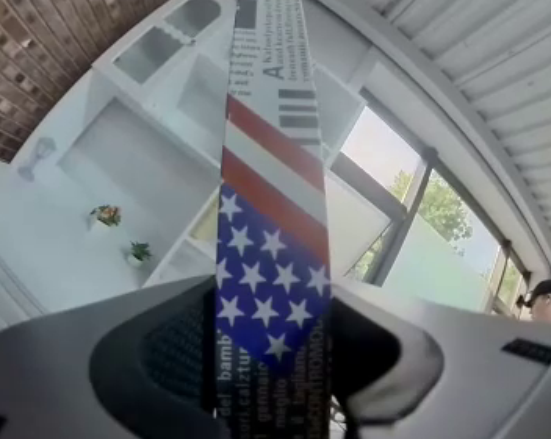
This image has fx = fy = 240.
Determine whether point <54, 177> or point <395, 132> is closer to the camera.
point <54, 177>
Farther one, point <224, 30> or point <129, 60>?
point <224, 30>
please estimate depth for point <147, 127>
965mm
For the log: distance between point <124, 0> and point <147, 127>?
587mm
